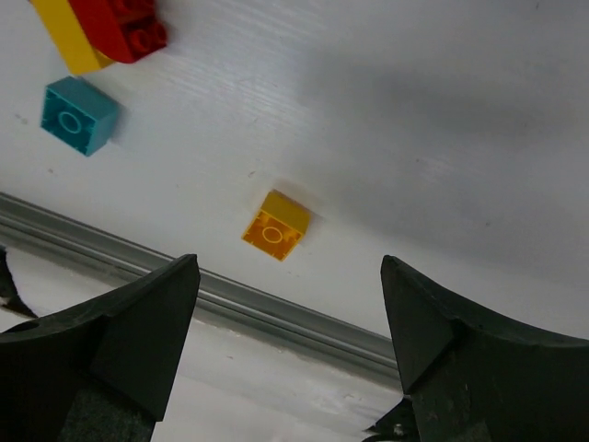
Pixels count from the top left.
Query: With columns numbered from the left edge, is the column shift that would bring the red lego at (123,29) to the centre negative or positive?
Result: Positive
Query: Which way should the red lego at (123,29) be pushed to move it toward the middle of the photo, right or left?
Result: Right
